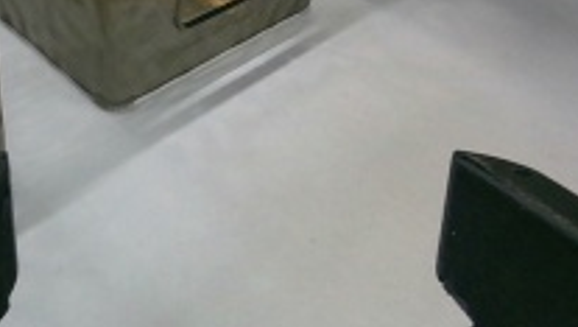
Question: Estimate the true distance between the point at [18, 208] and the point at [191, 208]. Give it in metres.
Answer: 0.067 m.

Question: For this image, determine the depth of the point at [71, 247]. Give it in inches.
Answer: 8.3 in.

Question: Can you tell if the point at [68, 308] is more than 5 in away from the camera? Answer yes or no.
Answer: Yes.

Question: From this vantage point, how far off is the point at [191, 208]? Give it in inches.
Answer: 9.4 in.

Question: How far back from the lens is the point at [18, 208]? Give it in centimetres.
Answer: 21.7 cm.

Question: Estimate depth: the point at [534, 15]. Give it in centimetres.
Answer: 40.2 cm.

